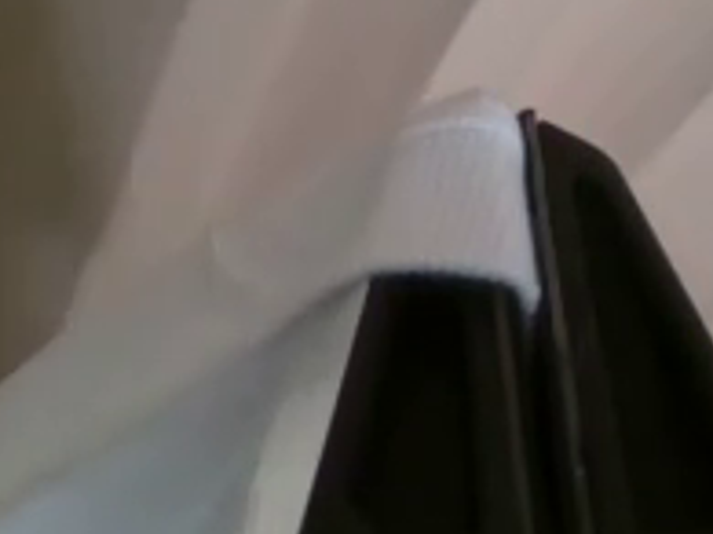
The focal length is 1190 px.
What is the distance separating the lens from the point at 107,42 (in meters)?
0.67

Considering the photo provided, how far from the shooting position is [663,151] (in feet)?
2.61

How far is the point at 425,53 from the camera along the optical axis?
0.69 meters

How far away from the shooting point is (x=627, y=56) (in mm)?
703

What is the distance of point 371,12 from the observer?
65.6 cm

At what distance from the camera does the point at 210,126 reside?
749 mm

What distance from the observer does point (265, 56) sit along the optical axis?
687 mm
